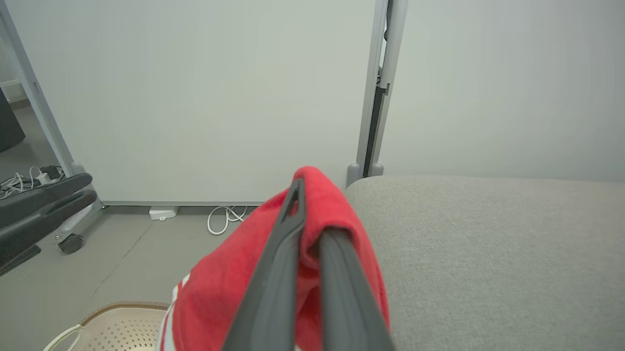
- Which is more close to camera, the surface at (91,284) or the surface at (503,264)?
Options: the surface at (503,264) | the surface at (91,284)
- the surface at (503,264)
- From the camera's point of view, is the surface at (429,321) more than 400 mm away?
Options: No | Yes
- No
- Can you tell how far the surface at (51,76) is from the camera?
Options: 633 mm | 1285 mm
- 633 mm
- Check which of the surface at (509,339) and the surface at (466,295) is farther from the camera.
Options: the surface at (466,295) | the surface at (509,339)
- the surface at (466,295)
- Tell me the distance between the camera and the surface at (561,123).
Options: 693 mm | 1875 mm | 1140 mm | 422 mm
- 693 mm
